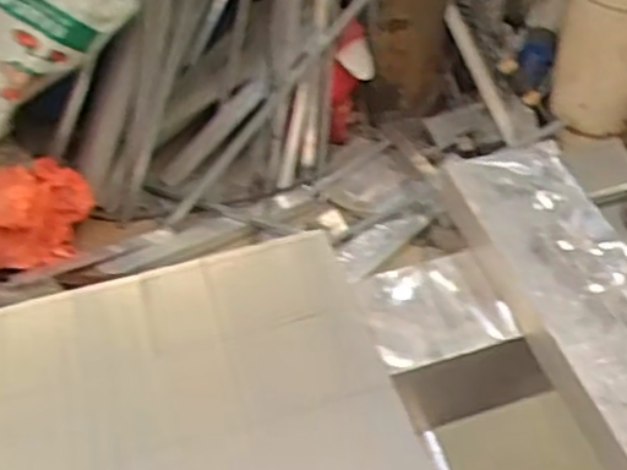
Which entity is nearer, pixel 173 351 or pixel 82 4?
pixel 173 351

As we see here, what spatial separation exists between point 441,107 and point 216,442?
153.5cm

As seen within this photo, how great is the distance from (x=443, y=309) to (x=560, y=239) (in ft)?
0.356

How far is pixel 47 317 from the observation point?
0.603 metres

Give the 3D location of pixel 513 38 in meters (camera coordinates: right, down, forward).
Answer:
(0.467, -0.458, 1.914)

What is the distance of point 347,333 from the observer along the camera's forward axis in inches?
23.78

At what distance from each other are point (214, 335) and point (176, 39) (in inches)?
55.28

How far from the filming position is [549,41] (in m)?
1.915

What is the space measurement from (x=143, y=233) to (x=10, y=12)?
1.687 feet

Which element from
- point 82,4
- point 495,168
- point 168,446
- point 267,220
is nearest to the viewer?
point 168,446

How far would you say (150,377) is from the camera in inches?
22.03

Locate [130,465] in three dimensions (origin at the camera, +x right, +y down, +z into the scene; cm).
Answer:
(-11.4, 14.4, 51.8)

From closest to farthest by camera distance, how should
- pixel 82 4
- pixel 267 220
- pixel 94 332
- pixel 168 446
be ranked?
pixel 168 446, pixel 94 332, pixel 82 4, pixel 267 220

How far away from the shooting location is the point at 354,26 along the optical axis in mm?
1803

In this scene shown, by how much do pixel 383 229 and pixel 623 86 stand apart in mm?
568

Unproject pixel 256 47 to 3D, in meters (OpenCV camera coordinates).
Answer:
(-0.118, -0.391, 1.723)

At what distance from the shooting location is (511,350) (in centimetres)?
64.9

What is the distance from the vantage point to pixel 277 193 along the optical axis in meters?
1.796

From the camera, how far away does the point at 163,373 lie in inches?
22.05

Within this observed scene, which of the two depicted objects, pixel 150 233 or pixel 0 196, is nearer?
pixel 0 196

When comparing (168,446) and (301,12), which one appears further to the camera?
(301,12)

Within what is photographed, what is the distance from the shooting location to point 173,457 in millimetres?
518

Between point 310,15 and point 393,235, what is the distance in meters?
0.547
